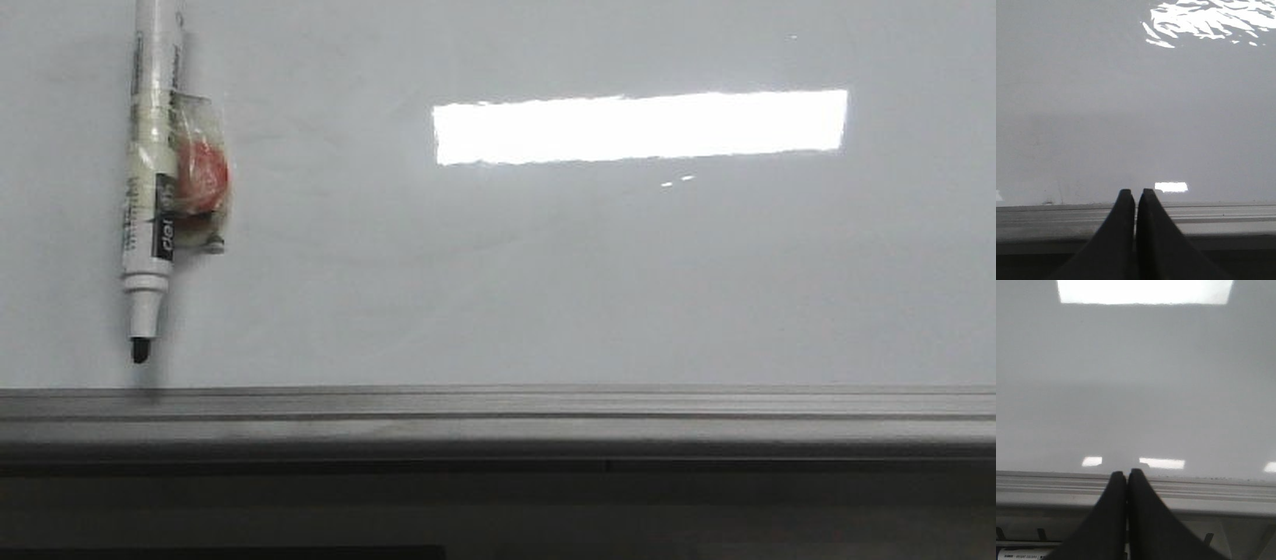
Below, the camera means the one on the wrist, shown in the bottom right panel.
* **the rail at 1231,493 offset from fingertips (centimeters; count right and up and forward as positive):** (6, -4, 5)
